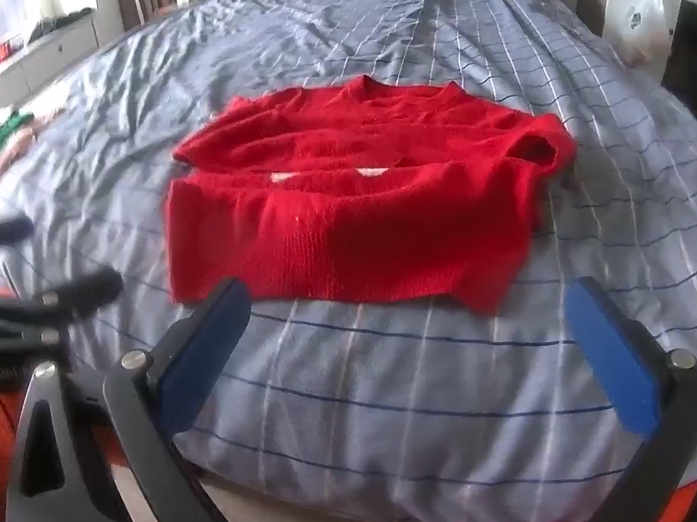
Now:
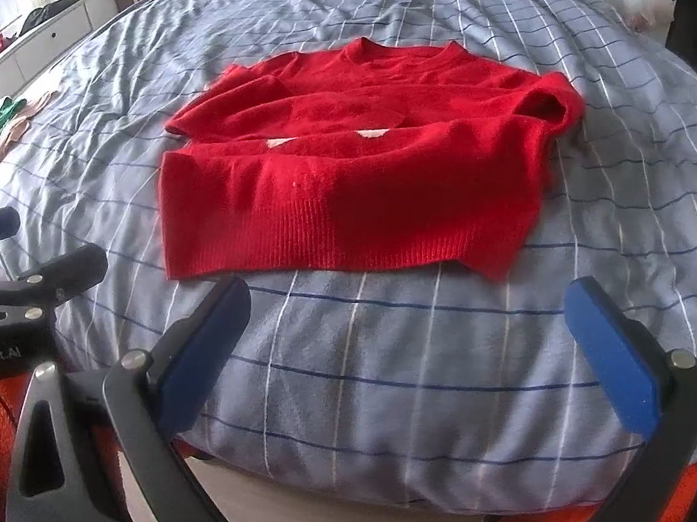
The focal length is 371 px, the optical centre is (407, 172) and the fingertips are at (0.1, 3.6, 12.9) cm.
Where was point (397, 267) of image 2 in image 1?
[392, 299]
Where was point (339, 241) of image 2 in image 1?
[338, 273]
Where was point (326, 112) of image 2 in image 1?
[328, 149]
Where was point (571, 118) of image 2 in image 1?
[561, 160]
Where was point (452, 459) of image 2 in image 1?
[440, 479]
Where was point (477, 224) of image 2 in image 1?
[469, 261]
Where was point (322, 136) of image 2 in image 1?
[325, 173]
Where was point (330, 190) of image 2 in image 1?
[330, 226]
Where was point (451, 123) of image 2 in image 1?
[447, 164]
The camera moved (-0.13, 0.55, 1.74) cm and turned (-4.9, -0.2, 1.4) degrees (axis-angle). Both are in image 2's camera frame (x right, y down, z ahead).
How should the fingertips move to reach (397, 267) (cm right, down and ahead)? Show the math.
Same point in image 1: (392, 299)
Lens distortion: small
Without the rotation = (392, 299) rotated by (4.9, 0.2, -1.4) degrees = (396, 265)
Parallax in y = 265 - 267 = -2 px, too small to triangulate
Depth ≈ 24.7 cm
Right of the camera ≈ -0.7 cm
Down from the camera ≈ 6.5 cm
Offset = (right, down, depth) - fingertips = (-0.7, 6.5, 24.7) - (0.1, 3.6, 12.9) = (-0.8, 2.9, 11.8) cm
Would closing now pinch that exact spot? no
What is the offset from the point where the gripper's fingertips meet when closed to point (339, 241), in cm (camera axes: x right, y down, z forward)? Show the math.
Same point in image 1: (338, 273)
Lens distortion: small
Without the rotation = (338, 273) rotated by (4.9, 0.2, -1.4) degrees = (343, 241)
Parallax in x = 343 - 339 = 4 px, too small to triangulate
Depth ≈ 25.0 cm
Right of the camera ≈ -4.7 cm
Down from the camera ≈ 4.8 cm
Offset = (right, down, depth) - fingertips = (-4.7, 4.8, 25.0) - (0.1, 3.6, 12.9) = (-4.8, 1.2, 12.1) cm
Would closing now pinch that exact spot? no
